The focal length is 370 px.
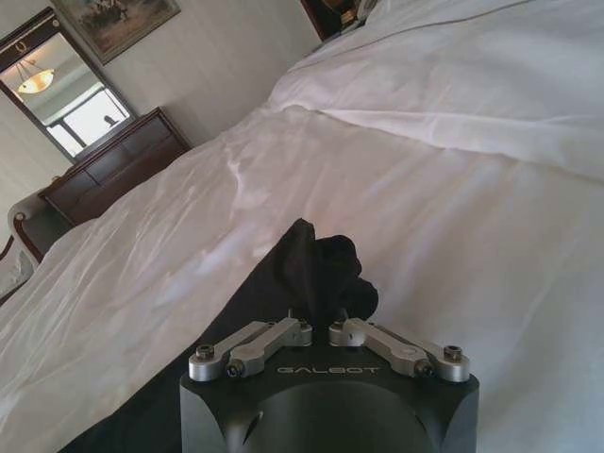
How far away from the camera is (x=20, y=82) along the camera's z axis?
2.936 m

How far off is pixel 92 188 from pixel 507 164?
3.195 meters

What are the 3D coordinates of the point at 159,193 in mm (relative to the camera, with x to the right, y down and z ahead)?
(-435, -114, 1165)

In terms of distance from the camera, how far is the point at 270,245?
0.450m

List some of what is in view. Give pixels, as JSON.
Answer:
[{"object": "clothes", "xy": [316, 269]}]

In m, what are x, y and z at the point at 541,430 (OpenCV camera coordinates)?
(0.110, 0.091, 0.166)

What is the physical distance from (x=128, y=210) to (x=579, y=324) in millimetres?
1248

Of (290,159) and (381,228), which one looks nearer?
(381,228)

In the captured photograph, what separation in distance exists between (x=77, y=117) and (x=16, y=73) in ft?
1.659

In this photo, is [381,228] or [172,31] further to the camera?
[172,31]

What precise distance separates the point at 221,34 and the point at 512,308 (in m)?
3.583

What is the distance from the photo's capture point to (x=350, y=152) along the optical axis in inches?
20.31

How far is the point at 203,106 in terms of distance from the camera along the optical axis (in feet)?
11.109

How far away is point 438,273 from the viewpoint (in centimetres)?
26.8

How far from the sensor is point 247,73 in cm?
338.9

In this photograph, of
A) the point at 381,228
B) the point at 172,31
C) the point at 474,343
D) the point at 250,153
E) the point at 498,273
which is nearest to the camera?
the point at 474,343

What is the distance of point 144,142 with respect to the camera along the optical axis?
2.913 metres

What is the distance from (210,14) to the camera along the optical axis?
3156 millimetres
